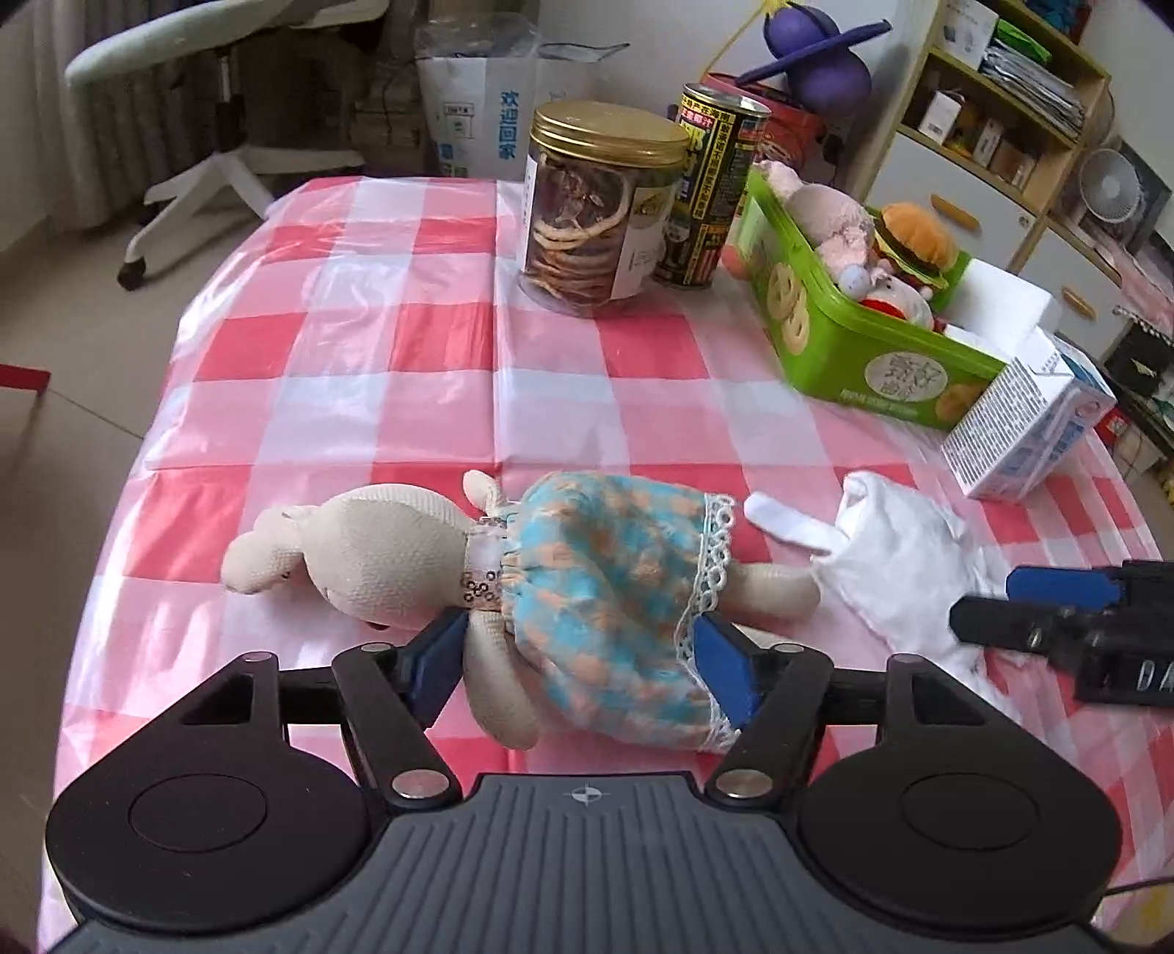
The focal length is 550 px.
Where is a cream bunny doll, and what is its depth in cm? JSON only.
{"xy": [585, 581], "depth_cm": 14.0}
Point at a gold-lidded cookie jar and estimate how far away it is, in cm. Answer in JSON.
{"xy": [605, 166], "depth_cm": 22.7}
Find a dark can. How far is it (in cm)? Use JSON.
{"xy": [723, 124], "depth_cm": 24.4}
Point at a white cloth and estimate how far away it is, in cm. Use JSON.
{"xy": [899, 558], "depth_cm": 19.3}
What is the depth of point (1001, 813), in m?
0.043
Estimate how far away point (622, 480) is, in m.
0.166
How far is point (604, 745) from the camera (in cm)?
16.4
